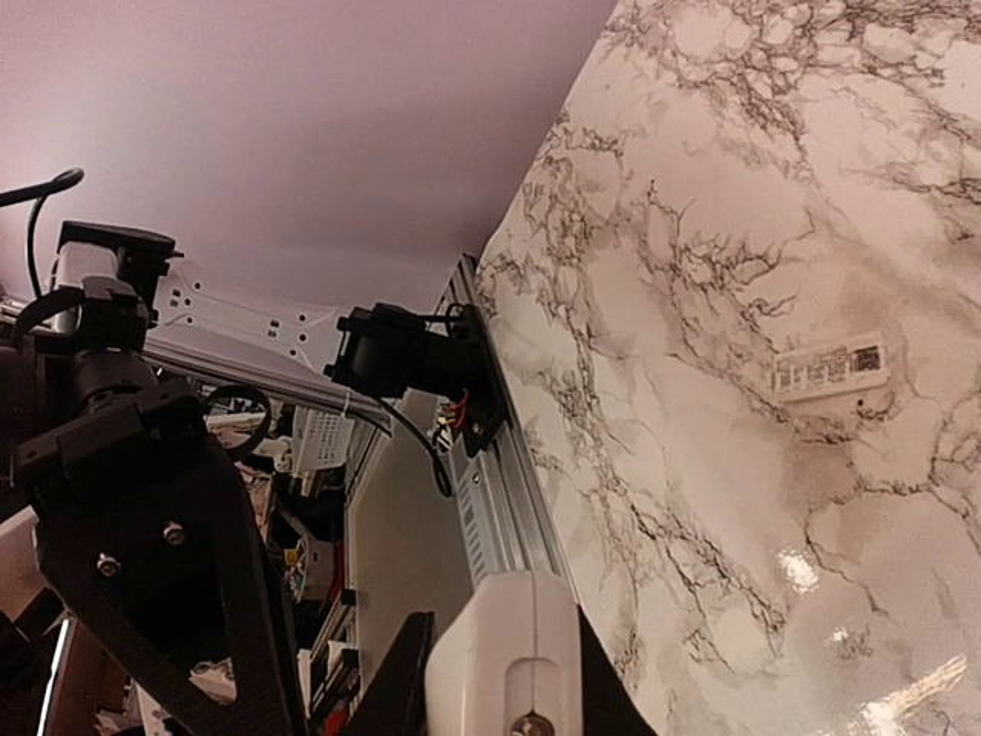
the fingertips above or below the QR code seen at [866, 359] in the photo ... Below.
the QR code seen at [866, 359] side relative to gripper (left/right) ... Right.
